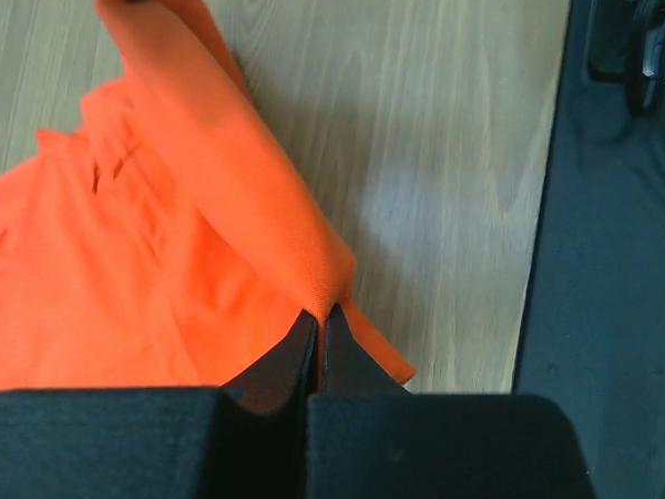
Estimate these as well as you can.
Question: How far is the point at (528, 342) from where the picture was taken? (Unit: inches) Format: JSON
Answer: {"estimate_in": 8.4}

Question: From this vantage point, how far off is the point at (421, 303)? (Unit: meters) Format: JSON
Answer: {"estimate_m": 0.231}

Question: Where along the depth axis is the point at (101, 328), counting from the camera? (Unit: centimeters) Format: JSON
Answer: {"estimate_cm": 27.4}

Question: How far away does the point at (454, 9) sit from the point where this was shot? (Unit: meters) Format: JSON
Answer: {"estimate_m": 0.246}

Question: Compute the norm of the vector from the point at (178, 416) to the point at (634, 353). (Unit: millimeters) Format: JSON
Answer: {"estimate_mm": 229}

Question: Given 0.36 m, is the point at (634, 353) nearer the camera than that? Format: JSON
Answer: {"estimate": true}

